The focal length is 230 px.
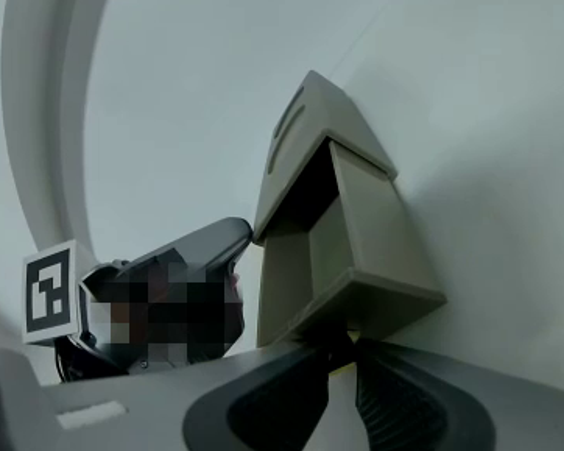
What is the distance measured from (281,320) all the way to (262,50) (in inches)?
21.28

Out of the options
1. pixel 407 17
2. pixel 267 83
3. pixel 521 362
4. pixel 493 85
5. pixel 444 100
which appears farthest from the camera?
pixel 267 83

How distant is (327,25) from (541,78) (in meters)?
0.488

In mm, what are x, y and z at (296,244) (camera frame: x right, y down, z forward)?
(13, 17, 217)

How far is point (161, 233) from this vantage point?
0.903 m

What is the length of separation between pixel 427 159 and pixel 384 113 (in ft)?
0.337

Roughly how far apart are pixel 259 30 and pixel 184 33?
6.66 inches

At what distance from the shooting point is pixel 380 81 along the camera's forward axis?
0.240 metres

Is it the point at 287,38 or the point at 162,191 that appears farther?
the point at 162,191

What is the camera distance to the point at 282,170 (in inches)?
7.39

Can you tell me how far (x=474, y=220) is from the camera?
0.091 meters

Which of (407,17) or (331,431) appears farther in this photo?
(407,17)

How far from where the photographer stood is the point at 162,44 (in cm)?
46.5

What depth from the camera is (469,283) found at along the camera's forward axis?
84 millimetres

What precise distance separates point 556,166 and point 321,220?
0.597 feet

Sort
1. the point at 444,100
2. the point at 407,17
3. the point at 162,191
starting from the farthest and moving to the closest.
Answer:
the point at 162,191 → the point at 407,17 → the point at 444,100

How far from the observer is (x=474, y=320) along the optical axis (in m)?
0.076

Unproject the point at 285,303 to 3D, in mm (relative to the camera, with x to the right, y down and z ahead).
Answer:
(1, 58, 174)

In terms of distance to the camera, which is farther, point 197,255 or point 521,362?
point 197,255

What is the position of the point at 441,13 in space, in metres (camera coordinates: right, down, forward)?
(0.158, -0.244, 0.168)

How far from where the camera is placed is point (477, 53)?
111mm

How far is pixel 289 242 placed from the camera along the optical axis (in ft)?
0.702

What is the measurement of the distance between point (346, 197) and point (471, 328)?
0.087 m
